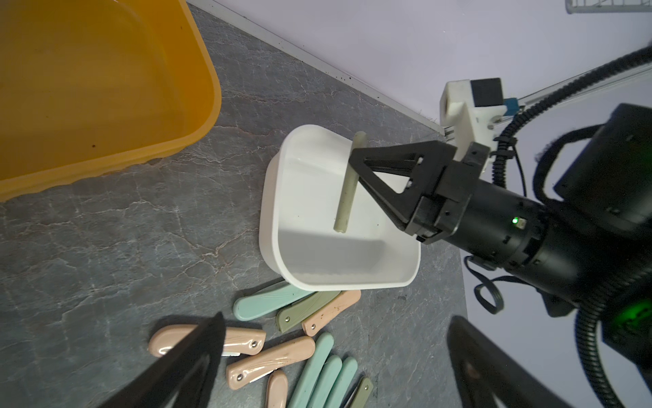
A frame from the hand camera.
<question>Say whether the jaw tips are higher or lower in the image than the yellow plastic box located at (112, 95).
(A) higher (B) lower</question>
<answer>(B) lower</answer>
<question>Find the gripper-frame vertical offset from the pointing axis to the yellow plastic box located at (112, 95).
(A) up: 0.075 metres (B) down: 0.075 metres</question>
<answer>(A) up: 0.075 metres</answer>
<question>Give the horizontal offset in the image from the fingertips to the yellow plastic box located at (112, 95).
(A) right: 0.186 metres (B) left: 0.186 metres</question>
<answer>(B) left: 0.186 metres</answer>
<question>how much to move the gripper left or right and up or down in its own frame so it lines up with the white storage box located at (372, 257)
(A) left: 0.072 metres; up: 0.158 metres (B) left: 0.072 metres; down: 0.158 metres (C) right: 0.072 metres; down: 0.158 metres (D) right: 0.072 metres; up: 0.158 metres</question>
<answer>(C) right: 0.072 metres; down: 0.158 metres</answer>
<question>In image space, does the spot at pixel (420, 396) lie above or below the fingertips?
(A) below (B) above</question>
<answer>(A) below</answer>
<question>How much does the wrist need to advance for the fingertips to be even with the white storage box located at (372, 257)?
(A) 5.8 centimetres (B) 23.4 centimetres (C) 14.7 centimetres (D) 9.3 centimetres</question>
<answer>(B) 23.4 centimetres</answer>
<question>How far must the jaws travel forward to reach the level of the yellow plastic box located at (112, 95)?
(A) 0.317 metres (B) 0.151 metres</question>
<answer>(B) 0.151 metres</answer>
